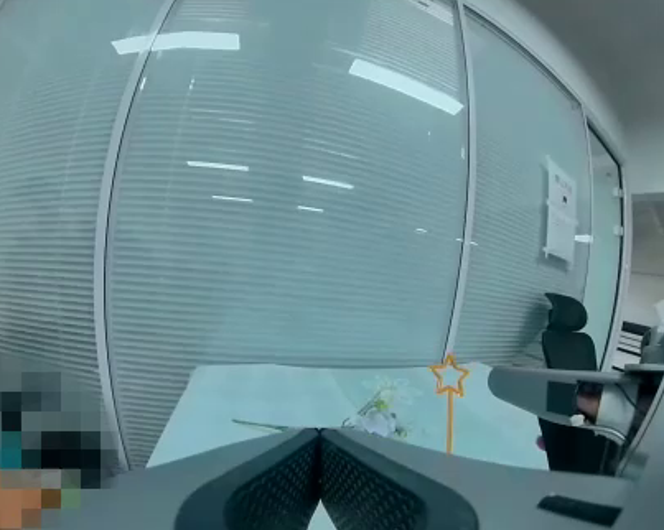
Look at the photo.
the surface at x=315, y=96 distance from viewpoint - 69.1 cm
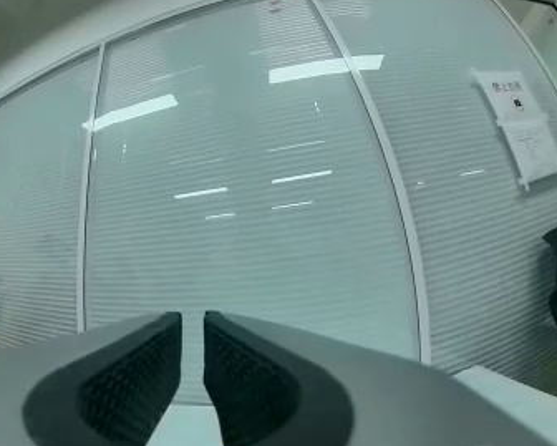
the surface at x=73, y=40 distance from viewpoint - 95.1 cm
